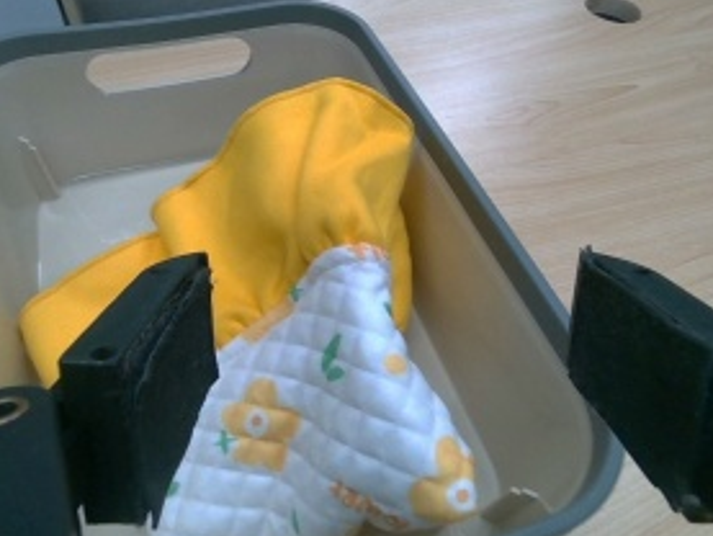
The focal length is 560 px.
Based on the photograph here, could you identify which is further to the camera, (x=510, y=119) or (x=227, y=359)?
(x=510, y=119)

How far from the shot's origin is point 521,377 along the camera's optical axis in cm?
19.9

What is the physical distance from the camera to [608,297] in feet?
0.295

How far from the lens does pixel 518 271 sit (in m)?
0.194

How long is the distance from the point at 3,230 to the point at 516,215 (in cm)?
26.7

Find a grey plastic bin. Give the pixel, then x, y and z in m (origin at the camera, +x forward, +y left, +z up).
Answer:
[490, 243], at (0.206, -0.049, 0.009)

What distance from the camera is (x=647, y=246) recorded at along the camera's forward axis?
12.75 inches

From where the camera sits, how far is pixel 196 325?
0.090m

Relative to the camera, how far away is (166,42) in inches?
10.76

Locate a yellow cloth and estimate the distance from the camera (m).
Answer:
(302, 194), 0.194 m

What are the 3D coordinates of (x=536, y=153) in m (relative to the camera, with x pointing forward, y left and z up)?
(0.366, -0.117, 0.075)

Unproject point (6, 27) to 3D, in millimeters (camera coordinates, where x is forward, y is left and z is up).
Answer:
(1231, 802, 552)

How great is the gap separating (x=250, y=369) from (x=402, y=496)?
0.070 meters

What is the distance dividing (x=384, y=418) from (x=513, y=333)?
0.063 meters

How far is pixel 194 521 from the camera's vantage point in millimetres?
187

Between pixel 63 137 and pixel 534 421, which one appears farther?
pixel 63 137

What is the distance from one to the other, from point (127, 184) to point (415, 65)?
0.755 feet

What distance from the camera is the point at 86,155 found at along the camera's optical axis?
0.303 metres

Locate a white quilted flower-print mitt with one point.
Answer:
(328,426)
